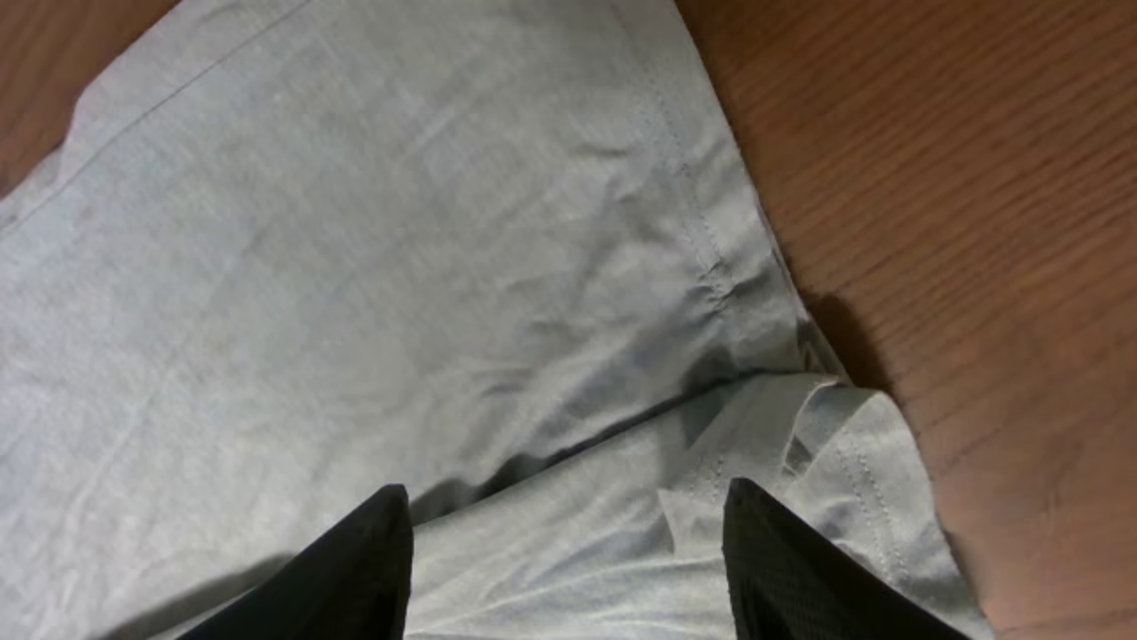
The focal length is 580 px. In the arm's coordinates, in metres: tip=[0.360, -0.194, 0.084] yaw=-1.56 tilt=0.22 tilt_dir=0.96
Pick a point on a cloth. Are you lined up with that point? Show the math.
Cloth: pixel (393, 264)
Going straight down, the gripper lands at: (617, 339)
Offset right in the picture ≈ -0.076 m
Offset up in the picture ≈ 0.021 m
Picture right, in the arm's axes = (cos(yaw), sin(yaw)) = (cos(-1.56), sin(-1.56)) = (0.011, -1.000)
Picture up, in the arm's axes = (-sin(yaw), cos(yaw)) = (1.000, 0.011)
Move = offset right × picture right + offset up × picture up = -0.076 × (0.011, -1.000) + 0.021 × (1.000, 0.011) = (0.020, 0.076) m
Target = tip + move = (0.360, -0.194) + (0.020, 0.076) = (0.380, -0.118) m
Length of the move = √(0.020² + 0.076²) = 0.079 m
Lined up (within 0.02 m)? 0.079 ≥ 0.02, so no
